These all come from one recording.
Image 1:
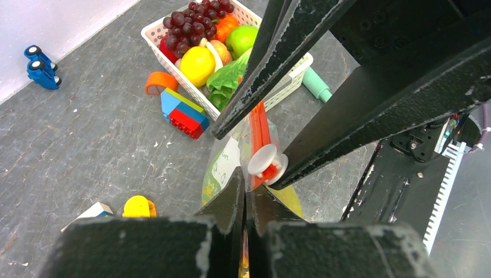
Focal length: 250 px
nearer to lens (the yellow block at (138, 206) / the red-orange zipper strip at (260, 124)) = the red-orange zipper strip
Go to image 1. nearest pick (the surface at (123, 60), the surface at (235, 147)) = the surface at (235, 147)
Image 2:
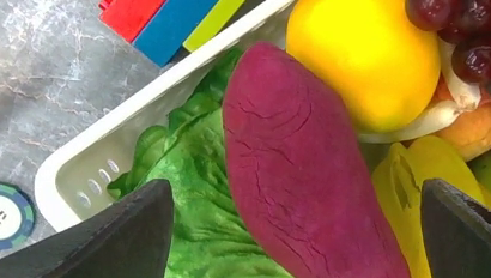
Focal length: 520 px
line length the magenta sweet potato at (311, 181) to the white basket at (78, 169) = 11.3 centimetres
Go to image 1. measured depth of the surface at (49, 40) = 57.4 centimetres
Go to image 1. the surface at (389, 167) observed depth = 44.3 centimetres
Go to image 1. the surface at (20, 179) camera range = 45.2 centimetres
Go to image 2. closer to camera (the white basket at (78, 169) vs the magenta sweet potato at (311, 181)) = the magenta sweet potato
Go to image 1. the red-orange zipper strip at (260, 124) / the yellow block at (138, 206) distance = 33.2 centimetres
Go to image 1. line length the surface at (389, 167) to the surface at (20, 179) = 66.7 centimetres
